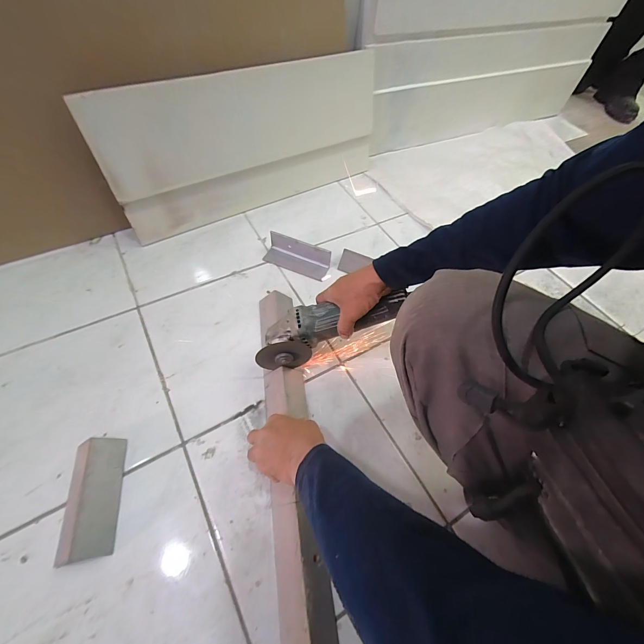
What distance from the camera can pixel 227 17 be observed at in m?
0.65

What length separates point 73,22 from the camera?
588 mm

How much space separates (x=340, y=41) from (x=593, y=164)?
77.0 centimetres

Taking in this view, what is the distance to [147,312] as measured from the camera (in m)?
0.63

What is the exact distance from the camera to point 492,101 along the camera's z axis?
998mm

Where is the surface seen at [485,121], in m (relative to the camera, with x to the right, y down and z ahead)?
(0.552, -0.675, 1.054)

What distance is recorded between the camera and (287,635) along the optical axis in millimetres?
378

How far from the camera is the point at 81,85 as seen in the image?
673 millimetres

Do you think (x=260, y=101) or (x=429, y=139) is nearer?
(x=260, y=101)

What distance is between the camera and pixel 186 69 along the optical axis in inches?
28.04

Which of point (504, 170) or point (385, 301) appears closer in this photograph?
point (385, 301)

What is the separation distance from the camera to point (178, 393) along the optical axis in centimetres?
54.4

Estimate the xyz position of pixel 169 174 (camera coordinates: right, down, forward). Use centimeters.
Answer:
(-33.1, -32.2, 67.9)

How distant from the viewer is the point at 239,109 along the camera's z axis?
26.96 inches

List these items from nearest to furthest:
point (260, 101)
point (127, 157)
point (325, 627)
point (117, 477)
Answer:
point (325, 627) → point (117, 477) → point (127, 157) → point (260, 101)

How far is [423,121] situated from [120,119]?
0.80 metres

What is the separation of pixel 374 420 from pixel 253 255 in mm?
455

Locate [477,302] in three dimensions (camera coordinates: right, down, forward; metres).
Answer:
(0.107, -0.014, 0.214)

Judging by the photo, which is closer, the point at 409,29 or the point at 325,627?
the point at 325,627

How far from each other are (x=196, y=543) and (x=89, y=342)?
404 millimetres

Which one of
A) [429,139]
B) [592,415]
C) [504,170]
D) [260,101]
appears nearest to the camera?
[592,415]

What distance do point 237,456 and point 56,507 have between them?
25.3cm

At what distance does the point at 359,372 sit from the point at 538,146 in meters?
0.98
